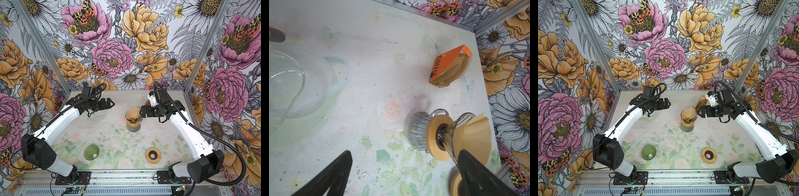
the orange-labelled filter pack at 447,68 camera depth: 35.1 centimeters
proximity winner the spot at pixel 279,148 vs the spot at pixel 454,132: the spot at pixel 454,132
greater camera distance (the spot at pixel 313,32, the spot at pixel 497,158): the spot at pixel 497,158
depth order the spot at pixel 494,169 vs the spot at pixel 280,48 - farther: the spot at pixel 494,169
Euclidean distance the orange-labelled filter pack at 447,68 to the spot at pixel 454,132: 22.7 centimeters
